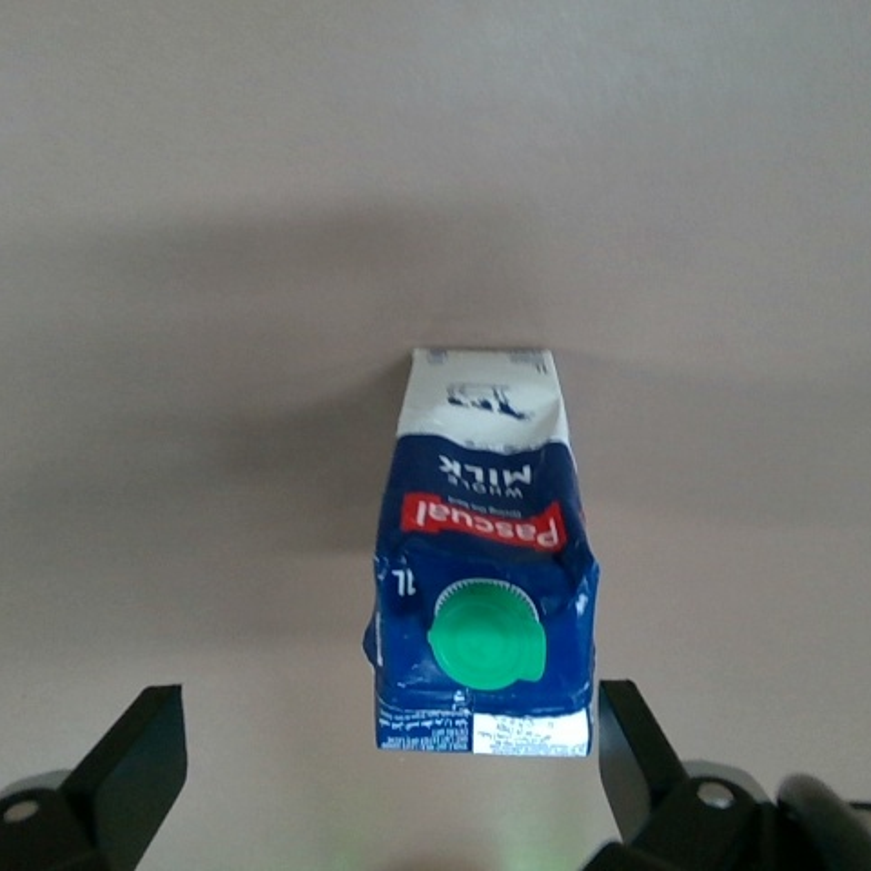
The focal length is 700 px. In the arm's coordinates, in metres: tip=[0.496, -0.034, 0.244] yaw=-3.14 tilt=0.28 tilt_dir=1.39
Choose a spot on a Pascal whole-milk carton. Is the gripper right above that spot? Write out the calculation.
Pascal whole-milk carton: at (479, 636)
Spot straight below the gripper: (410, 558)
Error right in the image ≈ 0.022 m
Error up in the image ≈ -0.017 m
Image right, in the arm's axes = (cos(yaw), sin(yaw)) = (cos(-3.14), sin(-3.14)) = (-1.000, -0.002)
Image up, in the arm's axes = (-sin(yaw), cos(yaw)) = (0.002, -1.000)
Move = error right · image right + error up · image up = 0.022 · (-1.000, -0.002) + (-0.017) · (0.002, -1.000) = (-0.022, 0.017) m
Goal = tip + move = (0.496, -0.034) + (-0.022, 0.017) = (0.474, -0.017) m
Length of the move = √((-0.022)² + 0.017²) = 0.028 m
Lined up (within 0.02 m)? 0.028 ≥ 0.02, so no
